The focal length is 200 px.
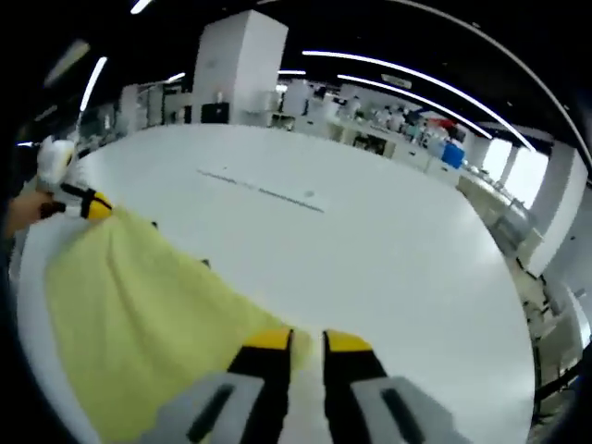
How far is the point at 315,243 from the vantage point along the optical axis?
0.763 ft

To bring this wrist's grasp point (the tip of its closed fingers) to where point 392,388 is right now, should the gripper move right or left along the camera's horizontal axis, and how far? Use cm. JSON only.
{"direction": "right", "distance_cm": 2.0}

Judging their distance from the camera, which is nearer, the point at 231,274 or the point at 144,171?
the point at 231,274

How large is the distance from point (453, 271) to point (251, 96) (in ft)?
10.523

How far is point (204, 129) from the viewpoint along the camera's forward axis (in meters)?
0.762

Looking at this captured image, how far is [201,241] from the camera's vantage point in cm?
20.5

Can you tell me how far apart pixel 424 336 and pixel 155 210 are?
0.385m

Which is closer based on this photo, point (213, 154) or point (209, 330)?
point (209, 330)

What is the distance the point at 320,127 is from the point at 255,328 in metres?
2.269

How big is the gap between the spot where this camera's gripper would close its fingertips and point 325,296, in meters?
0.049

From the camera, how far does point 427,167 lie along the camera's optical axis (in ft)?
5.508

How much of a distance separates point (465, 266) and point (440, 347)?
17.9cm

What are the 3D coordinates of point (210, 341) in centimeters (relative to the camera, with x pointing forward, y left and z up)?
(11.5, 6.9, -7.6)

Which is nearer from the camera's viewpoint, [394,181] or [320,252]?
[320,252]

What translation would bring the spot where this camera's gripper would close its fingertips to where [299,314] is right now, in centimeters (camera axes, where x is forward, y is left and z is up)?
(2.9, 1.6, -1.1)

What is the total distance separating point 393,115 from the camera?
3808 millimetres

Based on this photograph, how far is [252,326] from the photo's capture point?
136 millimetres

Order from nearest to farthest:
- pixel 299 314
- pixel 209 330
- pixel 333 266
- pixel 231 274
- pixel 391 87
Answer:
1. pixel 209 330
2. pixel 299 314
3. pixel 231 274
4. pixel 333 266
5. pixel 391 87

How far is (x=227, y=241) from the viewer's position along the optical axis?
213 millimetres

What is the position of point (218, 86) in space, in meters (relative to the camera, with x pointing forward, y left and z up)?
(1.994, 1.252, 2.205)

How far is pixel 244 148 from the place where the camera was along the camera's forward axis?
0.515m

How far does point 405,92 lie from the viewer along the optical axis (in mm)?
3709

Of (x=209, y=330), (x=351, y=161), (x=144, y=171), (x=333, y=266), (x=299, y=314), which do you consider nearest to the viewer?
(x=209, y=330)

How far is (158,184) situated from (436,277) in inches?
19.76

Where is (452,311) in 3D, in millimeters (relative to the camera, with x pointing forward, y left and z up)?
(171, -177, -88)

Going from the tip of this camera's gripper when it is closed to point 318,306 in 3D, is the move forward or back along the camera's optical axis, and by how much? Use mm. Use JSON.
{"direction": "forward", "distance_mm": 38}

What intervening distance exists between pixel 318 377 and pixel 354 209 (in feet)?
0.843
